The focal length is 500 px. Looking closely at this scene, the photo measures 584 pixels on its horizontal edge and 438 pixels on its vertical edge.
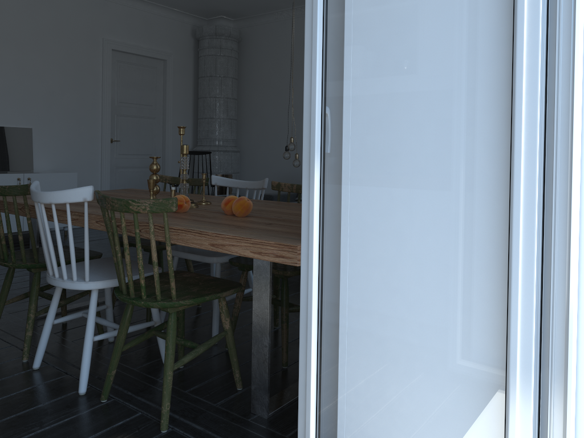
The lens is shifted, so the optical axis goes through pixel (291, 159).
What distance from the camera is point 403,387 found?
49.1 ft

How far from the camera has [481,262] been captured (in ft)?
52.9

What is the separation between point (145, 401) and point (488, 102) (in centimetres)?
1645

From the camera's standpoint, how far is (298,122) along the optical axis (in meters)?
7.32

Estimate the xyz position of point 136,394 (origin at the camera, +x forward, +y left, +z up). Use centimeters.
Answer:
(201, 62, -95)

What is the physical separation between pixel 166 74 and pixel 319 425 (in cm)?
1121

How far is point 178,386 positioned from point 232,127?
5799mm

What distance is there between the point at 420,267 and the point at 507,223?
10.3 ft

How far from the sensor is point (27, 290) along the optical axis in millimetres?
3502

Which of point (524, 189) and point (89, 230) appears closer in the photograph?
point (524, 189)

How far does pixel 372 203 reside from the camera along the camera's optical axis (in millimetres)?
16509

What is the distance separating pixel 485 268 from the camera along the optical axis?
16.1 m

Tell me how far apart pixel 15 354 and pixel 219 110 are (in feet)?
17.8

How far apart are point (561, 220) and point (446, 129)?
16469 millimetres

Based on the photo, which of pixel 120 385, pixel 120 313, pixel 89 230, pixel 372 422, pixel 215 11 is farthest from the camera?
pixel 372 422

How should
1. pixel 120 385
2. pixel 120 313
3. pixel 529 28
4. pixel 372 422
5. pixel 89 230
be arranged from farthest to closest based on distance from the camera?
pixel 372 422, pixel 89 230, pixel 120 313, pixel 120 385, pixel 529 28

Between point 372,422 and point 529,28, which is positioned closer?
point 529,28

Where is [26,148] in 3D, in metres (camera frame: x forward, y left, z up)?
(5.84, 3.09, 0.12)

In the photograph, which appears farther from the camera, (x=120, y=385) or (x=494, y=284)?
(x=494, y=284)

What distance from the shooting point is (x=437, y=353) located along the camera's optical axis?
15389 mm

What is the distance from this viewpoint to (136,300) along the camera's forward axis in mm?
1816

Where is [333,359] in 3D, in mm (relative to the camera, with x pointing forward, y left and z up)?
(14982, -1233, -5963)

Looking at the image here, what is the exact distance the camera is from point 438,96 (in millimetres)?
16737
